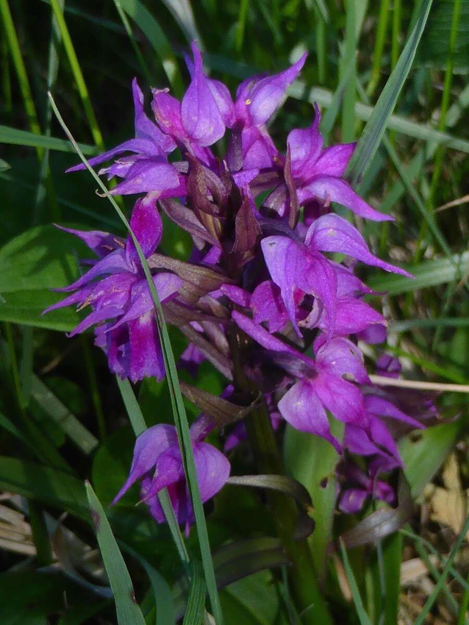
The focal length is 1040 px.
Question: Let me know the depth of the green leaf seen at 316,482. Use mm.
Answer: Roughly 167 mm from the viewpoint.

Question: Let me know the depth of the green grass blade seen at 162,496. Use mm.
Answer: Roughly 142 mm from the viewpoint.

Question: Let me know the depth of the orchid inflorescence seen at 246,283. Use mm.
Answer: Roughly 144 mm from the viewpoint.

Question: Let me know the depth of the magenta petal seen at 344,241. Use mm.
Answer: Roughly 135 mm from the viewpoint.

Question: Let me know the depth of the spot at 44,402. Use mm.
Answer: Roughly 189 mm from the viewpoint.

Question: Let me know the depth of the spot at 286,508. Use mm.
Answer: Roughly 163 mm from the viewpoint.

